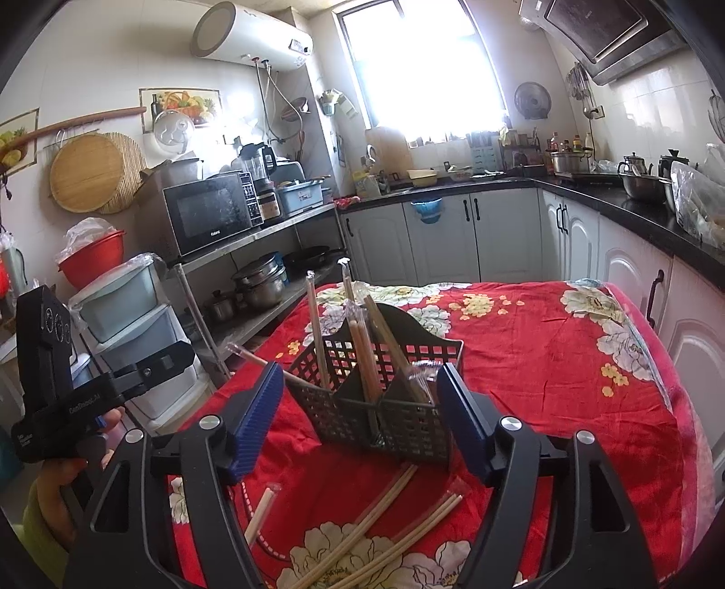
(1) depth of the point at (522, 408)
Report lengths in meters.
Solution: About 0.269 meters.
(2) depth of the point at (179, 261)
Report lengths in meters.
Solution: About 0.827 meters.
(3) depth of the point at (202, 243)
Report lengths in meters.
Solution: About 0.904 meters.
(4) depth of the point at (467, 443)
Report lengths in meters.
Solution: About 0.081 meters.
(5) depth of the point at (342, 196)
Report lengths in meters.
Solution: About 2.040 meters.
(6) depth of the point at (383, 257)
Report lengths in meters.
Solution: About 1.816 meters.
